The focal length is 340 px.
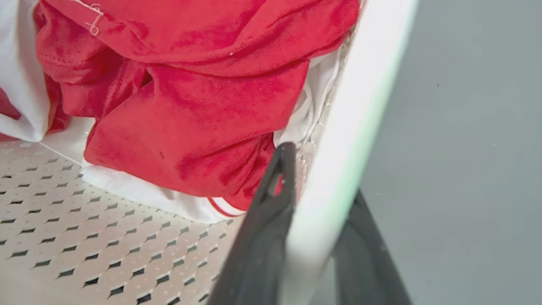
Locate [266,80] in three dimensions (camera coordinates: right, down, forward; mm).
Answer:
(-3, -41, 193)

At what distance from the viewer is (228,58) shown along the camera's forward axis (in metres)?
0.18

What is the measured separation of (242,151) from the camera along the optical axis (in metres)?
0.20

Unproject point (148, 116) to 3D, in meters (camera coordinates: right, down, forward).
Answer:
(-0.070, -0.020, 0.199)

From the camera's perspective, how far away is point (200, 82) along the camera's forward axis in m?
0.19

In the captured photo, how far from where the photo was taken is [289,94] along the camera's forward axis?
0.19 meters

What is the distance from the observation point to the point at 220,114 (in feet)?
0.64

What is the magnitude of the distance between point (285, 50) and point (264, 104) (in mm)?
32

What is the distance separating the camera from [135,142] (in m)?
0.21

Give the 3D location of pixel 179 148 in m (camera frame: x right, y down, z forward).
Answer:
(-0.051, -0.002, 0.194)

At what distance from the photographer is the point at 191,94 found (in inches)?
7.66

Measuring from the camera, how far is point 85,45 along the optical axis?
20.0cm

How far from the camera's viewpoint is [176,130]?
0.19m
